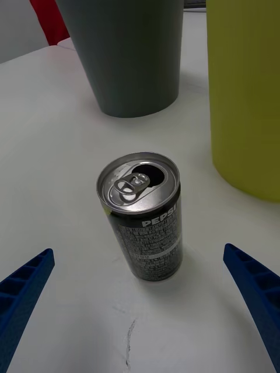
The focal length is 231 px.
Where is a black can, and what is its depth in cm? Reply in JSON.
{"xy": [145, 218], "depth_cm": 12.8}
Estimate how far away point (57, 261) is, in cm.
22.3
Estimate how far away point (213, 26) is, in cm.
17.7
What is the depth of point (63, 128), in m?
0.407
